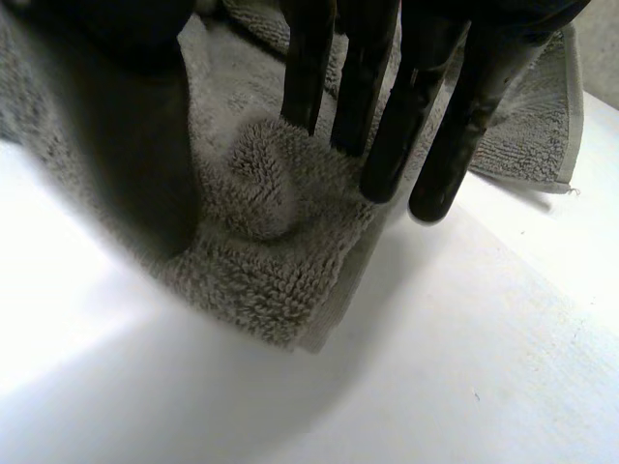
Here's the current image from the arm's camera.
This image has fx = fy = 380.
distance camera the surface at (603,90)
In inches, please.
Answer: 22.8 inches
